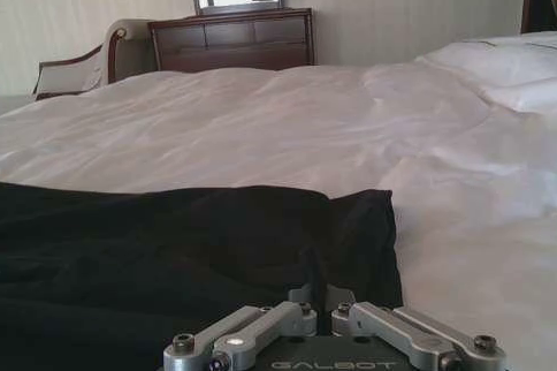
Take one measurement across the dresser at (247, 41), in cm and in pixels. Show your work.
Real size: about 113.9 cm
Opposite edges: (154, 50), (312, 36)
Size in the image = sqrt((312 - 154)^2 + (50 - 36)^2) = 159 px
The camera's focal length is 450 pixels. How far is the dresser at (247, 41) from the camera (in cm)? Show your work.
Depth = focal length * real size / size in the image = 450 * 113.9 / 159 = 322.4 cm
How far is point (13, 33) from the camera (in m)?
3.736
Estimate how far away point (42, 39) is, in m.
3.737
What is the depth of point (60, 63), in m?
3.681
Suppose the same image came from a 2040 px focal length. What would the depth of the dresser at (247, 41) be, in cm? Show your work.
Depth = focal length * real size / size in the image = 2040 * 113.9 / 159 = 1461.4 cm
